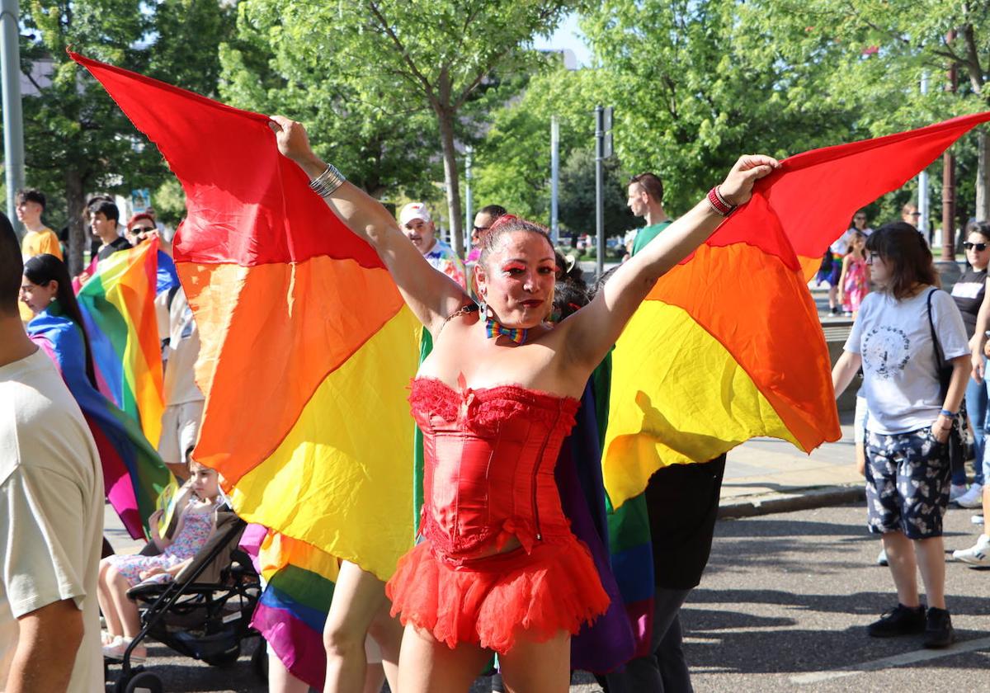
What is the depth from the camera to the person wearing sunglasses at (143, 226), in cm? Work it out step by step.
Edges: (126, 236), (154, 217)
Actual size parallel to the image plane ≈ 27.1 cm
Apparent size = √((154 - 126)² + (236 - 217)²) = 34 px
Focal length ≈ 1130 px
Depth = focal length × actual size / apparent size = 1130 × 27.1 / 34 = 900.7 cm
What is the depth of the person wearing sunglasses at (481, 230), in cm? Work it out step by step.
Edges: (501, 206), (466, 261)
Actual size parallel to the image plane ≈ 37.7 cm
Apparent size = √((501 - 466)² + (261 - 206)²) = 65 px
Depth = focal length × actual size / apparent size = 1130 × 37.7 / 65 = 655.4 cm
